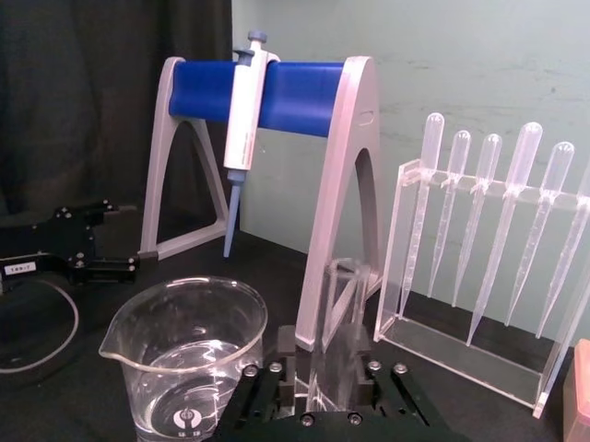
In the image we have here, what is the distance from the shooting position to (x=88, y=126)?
2.375ft

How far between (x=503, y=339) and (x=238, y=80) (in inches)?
15.49

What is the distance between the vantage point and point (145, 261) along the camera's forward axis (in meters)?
0.349

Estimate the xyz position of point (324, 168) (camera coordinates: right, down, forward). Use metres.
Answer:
(0.028, -0.049, 0.334)

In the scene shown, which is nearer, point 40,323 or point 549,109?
point 40,323

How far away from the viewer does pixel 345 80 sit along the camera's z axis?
0.316 metres

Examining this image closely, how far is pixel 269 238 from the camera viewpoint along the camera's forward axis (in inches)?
40.83

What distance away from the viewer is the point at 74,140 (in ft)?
2.340

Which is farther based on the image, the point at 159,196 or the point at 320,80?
the point at 159,196

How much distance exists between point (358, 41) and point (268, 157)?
0.353m

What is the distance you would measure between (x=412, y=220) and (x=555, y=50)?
426 mm

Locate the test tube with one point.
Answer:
(340, 305)

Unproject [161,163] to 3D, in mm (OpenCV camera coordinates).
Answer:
(-181, -80, 493)

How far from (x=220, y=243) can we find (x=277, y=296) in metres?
0.175

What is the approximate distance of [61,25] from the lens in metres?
0.638

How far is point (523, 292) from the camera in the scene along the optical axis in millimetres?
683

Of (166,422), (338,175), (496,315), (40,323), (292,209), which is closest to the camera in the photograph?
(166,422)

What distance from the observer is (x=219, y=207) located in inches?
23.84
